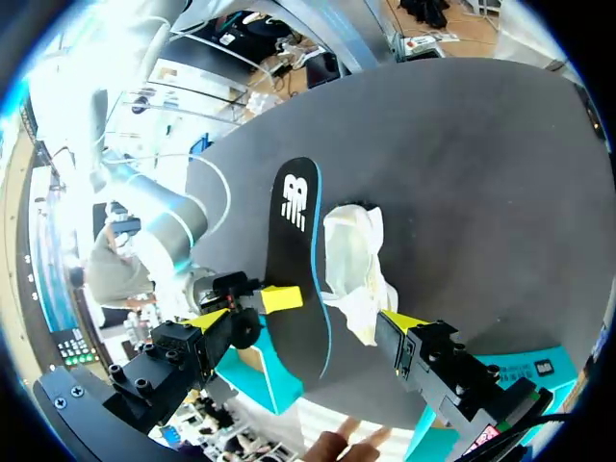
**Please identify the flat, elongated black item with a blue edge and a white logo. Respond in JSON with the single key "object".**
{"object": "insole"}

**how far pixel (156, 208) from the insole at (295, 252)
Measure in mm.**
317

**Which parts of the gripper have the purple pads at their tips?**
The jaws, but their pads are yellow.

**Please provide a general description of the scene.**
A wide-angle view shows a dark work surface with a flat black item bearing a white logo beside a crumpled white item. The two jaws of a gripper extend from the bottom of the view, near teal objects and a person's fingers. A white robot arm and a cluttered workspace are visible in the background.

